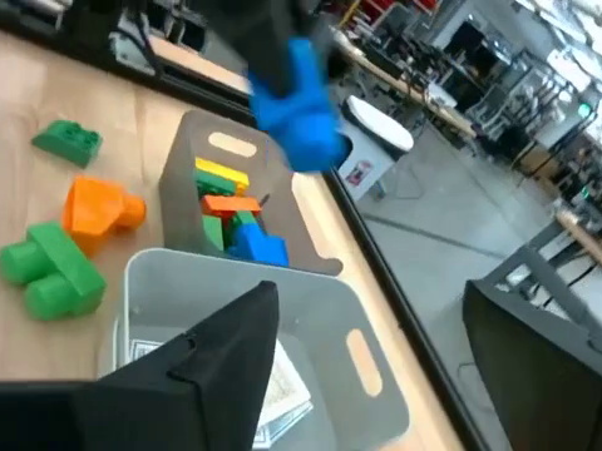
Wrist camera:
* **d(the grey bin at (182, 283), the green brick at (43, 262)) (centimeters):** 8.9
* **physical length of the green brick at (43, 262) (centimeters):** 6.1
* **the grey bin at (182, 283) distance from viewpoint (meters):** 0.285
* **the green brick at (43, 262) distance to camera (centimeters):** 26.6
